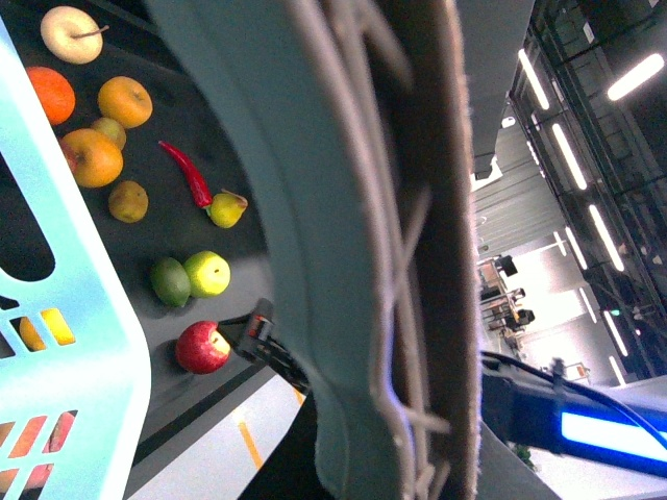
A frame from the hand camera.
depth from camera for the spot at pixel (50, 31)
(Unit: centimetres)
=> 59.5 cm
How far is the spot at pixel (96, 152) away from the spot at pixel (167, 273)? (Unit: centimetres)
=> 18.8 cm
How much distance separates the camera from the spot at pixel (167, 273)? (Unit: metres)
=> 0.611 m
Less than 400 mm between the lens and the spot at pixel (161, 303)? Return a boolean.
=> false
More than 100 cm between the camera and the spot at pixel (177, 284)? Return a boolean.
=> false
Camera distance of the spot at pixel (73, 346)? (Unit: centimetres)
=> 22.4 cm
